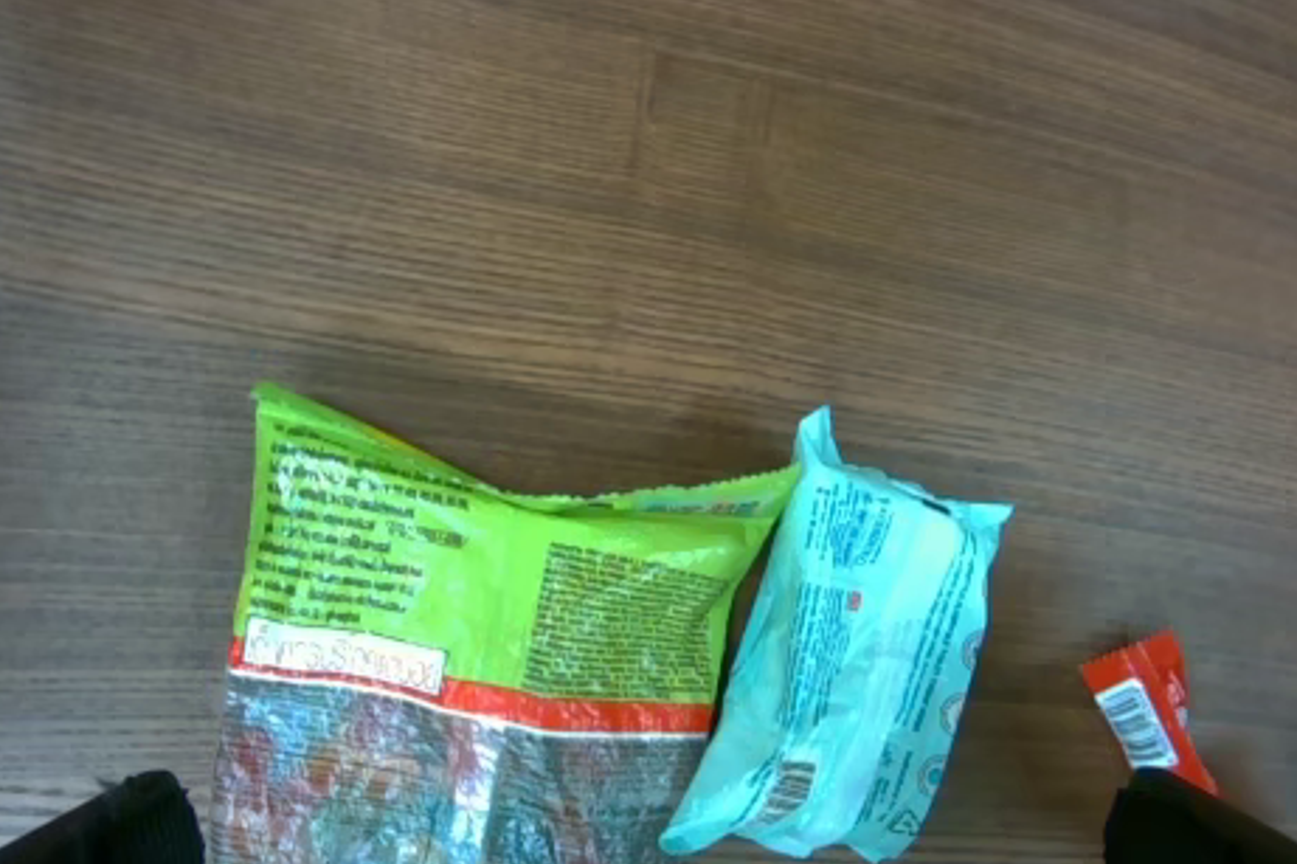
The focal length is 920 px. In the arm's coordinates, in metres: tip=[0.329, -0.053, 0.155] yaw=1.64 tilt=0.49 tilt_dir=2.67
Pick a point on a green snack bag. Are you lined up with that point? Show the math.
Green snack bag: pixel (476, 637)
Where the gripper would land: (507, 612)
Offset right in the image ≈ -0.007 m
Offset up in the image ≈ -0.006 m
Image right, in the arm's axes = (cos(yaw), sin(yaw)) = (cos(1.64), sin(1.64)) = (-0.069, 0.998)
Image up, in the arm's axes = (-sin(yaw), cos(yaw)) = (-0.998, -0.069)
Move = offset right × image right + offset up × image up = -0.007 × (-0.069, 0.998) + (-0.006) × (-0.998, -0.069) = (0.006, -0.007) m
Goal = tip + move = (0.329, -0.053) + (0.006, -0.007) = (0.335, -0.060) m
Distance to move = √(0.006² + (-0.007)²) = 0.009 m
Lined up (within 0.02 m)? 0.009 < 0.02, so yes
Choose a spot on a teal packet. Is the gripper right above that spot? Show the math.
Teal packet: pixel (853, 674)
Where the gripper would land: (507, 612)
Offset right in the image ≈ 0.093 m
Offset up in the image ≈ -0.019 m
Image right, in the arm's axes = (cos(yaw), sin(yaw)) = (cos(1.64), sin(1.64)) = (-0.069, 0.998)
Image up, in the arm's axes = (-sin(yaw), cos(yaw)) = (-0.998, -0.069)
Move = offset right × image right + offset up × image up = 0.093 × (-0.069, 0.998) + (-0.019) × (-0.998, -0.069) = (0.013, 0.094) m
Goal = tip + move = (0.329, -0.053) + (0.013, 0.094) = (0.342, 0.041) m
Distance to move = √(0.013² + 0.094²) = 0.095 m
Lined up (within 0.02 m)? 0.095 ≥ 0.02, so no
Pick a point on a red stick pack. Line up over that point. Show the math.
Red stick pack: pixel (1135, 679)
Where the gripper would land: (507, 612)
Offset right in the image ≈ 0.212 m
Offset up in the image ≈ -0.034 m
Image right, in the arm's axes = (cos(yaw), sin(yaw)) = (cos(1.64), sin(1.64)) = (-0.069, 0.998)
Image up, in the arm's axes = (-sin(yaw), cos(yaw)) = (-0.998, -0.069)
Move = offset right × image right + offset up × image up = 0.212 × (-0.069, 0.998) + (-0.034) × (-0.998, -0.069) = (0.019, 0.214) m
Goal = tip + move = (0.329, -0.053) + (0.019, 0.214) = (0.348, 0.161) m
Distance to move = √(0.019² + 0.214²) = 0.215 m
Lined up before the move (within 0.02 m)? 0.215 ≥ 0.02, so no
